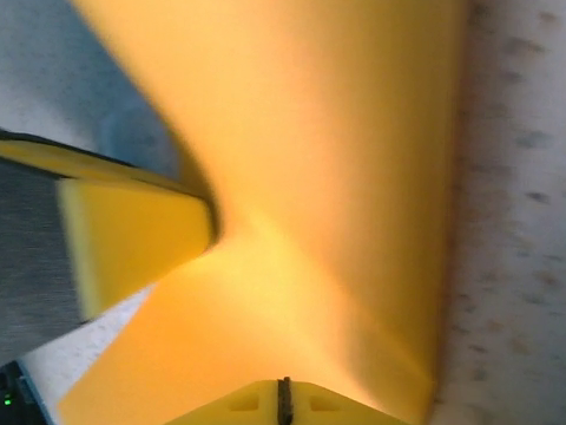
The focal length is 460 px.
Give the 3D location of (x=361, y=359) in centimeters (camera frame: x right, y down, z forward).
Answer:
(1.7, 3.1, 9.7)

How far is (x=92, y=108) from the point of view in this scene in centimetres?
19.4

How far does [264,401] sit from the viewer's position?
0.079 metres

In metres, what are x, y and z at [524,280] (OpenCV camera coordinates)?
(0.037, 0.010, 0.070)

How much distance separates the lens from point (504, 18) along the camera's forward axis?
0.221 feet

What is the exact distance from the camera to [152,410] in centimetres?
19.2

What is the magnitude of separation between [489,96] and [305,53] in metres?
0.040

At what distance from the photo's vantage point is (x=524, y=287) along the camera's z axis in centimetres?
7.0

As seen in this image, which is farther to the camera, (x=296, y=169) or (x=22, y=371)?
(x=22, y=371)

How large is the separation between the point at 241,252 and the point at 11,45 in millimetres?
247

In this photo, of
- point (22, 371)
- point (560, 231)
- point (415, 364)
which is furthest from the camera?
point (22, 371)

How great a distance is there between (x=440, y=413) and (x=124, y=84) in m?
0.146

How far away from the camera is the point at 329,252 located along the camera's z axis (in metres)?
0.099

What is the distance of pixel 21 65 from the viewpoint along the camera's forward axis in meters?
0.271

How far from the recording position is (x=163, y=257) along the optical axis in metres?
0.120

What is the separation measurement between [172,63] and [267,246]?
2.48 inches

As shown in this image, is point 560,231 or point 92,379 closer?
point 560,231
